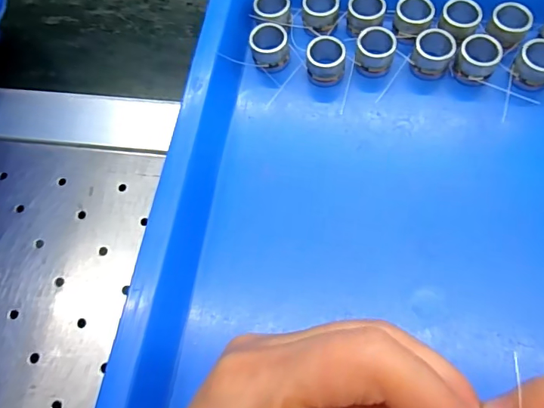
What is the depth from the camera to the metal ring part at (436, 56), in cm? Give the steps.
Opposite edges: (434, 27), (434, 78)
True size across the view ≈ 3.3 cm
Size in pixels = 78 − 27 = 51 px
Focal length ≈ 460 px
Distance from the camera = focal length × true size / size in pixels = 460 × 3.3 / 51 = 29.8 cm
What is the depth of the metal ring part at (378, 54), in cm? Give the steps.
Opposite edges: (375, 26), (375, 76)
True size across the view ≈ 3.3 cm
Size in pixels = 76 − 26 = 50 px
Distance from the camera = focal length × true size / size in pixels = 460 × 3.3 / 50 = 30.4 cm
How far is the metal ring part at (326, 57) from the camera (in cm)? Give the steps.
Opposite edges: (325, 35), (325, 85)
True size across the view ≈ 3.3 cm
Size in pixels = 85 − 35 = 50 px
Distance from the camera = focal length × true size / size in pixels = 460 × 3.3 / 50 = 30.4 cm
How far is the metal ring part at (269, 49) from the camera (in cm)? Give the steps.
Opposite edges: (269, 22), (269, 70)
True size across the view ≈ 3.3 cm
Size in pixels = 70 − 22 = 48 px
Distance from the camera = focal length × true size / size in pixels = 460 × 3.3 / 48 = 31.6 cm
